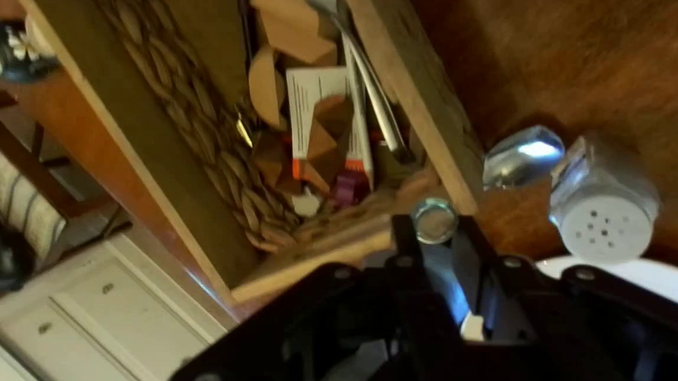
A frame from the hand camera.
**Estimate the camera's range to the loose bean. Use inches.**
loose bean not found

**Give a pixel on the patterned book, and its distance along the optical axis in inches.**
can't see any patterned book

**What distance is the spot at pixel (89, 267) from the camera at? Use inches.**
74.7 inches

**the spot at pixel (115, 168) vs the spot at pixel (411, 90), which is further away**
the spot at pixel (115, 168)

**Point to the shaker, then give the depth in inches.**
(606, 227), 8.2 inches

